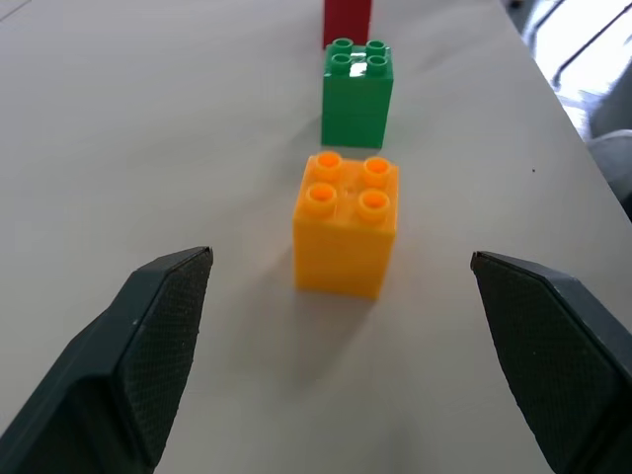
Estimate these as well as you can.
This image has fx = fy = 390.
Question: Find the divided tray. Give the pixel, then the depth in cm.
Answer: I don't see any divided tray in this image.

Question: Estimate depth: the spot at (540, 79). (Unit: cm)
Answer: 27.7 cm

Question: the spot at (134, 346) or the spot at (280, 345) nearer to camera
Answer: the spot at (134, 346)

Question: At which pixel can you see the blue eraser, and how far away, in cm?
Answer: This photo doesn't show any blue eraser.

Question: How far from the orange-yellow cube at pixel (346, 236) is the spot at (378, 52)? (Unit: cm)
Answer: 12.5 cm

